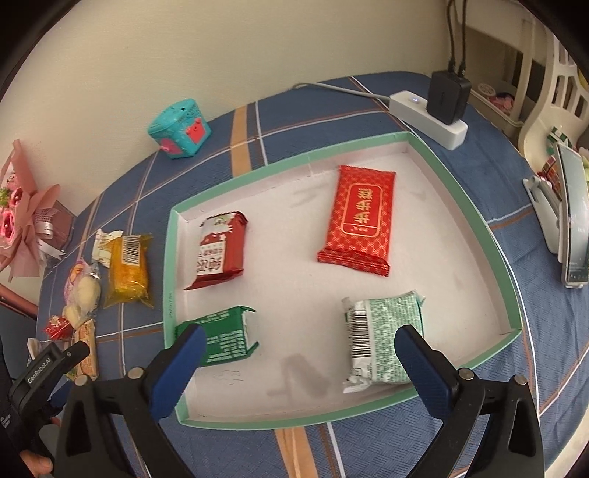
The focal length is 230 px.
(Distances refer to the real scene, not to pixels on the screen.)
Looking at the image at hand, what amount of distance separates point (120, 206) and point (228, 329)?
0.380 meters

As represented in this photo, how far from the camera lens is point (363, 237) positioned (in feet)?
0.601

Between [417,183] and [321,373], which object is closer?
[321,373]

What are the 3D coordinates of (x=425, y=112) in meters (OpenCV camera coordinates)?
(0.170, -0.196, 0.220)

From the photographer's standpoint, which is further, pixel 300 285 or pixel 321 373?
pixel 300 285

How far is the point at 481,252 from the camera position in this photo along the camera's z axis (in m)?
0.154

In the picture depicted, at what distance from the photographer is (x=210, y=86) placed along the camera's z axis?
315 millimetres

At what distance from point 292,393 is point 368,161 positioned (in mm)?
246

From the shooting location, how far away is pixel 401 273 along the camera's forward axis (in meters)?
0.177

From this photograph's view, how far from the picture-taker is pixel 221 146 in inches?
12.14

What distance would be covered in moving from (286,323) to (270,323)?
1.4 centimetres

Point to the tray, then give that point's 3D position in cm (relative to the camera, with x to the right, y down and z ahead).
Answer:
(475, 217), at (15.9, -3.7, 15.6)

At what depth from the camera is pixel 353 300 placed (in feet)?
0.582

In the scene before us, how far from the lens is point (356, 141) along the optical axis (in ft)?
0.701

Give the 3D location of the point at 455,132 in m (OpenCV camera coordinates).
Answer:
(0.197, -0.158, 0.200)

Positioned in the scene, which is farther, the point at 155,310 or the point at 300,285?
the point at 155,310

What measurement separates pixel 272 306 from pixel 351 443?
137mm

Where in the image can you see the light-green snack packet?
(383, 344)

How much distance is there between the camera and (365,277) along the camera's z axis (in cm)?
18.3
